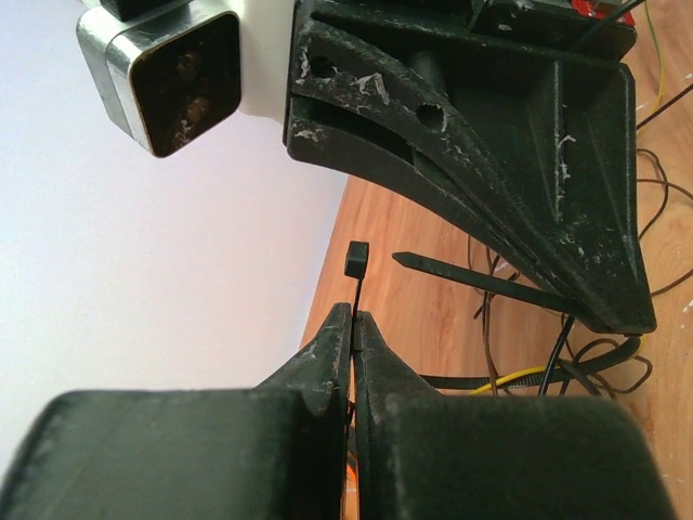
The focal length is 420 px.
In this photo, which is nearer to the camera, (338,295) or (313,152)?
(313,152)

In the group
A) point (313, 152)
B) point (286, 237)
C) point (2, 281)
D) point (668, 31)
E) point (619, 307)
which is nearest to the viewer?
point (619, 307)

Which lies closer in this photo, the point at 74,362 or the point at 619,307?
the point at 619,307

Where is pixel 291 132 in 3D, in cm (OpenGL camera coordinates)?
(-2.0, 4.3, -13.9)

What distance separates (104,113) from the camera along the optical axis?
2.135ft

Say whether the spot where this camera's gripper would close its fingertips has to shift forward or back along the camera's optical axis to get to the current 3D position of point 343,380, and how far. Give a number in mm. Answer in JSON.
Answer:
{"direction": "back", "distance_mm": 67}

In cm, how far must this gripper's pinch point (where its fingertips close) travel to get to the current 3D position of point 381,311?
34.8

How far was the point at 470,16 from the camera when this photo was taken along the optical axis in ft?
0.398

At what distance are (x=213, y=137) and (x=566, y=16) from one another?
0.713m

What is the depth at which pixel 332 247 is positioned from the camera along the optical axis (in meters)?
0.743

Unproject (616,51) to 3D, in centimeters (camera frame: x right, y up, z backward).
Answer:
(8.0, 6.4, -12.6)

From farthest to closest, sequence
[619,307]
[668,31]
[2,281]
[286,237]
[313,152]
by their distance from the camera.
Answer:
[286,237]
[2,281]
[668,31]
[313,152]
[619,307]

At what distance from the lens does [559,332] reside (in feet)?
0.906

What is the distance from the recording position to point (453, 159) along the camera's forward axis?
118 mm

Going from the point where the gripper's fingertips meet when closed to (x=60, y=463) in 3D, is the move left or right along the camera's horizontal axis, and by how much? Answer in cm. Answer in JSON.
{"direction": "left", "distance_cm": 2.1}

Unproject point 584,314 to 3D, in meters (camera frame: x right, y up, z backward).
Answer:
(0.065, -0.014, -0.118)

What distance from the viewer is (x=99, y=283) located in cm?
56.8

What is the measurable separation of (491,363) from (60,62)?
74.8 cm

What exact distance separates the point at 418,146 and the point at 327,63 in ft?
0.112

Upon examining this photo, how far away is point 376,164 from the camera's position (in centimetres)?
13.8

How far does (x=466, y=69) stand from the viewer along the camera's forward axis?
0.125m

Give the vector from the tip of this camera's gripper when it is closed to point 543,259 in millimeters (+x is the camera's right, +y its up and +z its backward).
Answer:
(54, 20, 31)

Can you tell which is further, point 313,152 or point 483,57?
point 313,152

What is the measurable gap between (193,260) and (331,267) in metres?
0.218

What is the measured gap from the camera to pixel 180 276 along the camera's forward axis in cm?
62.8

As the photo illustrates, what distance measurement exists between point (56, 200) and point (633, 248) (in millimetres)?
671

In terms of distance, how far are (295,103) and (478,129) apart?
57mm
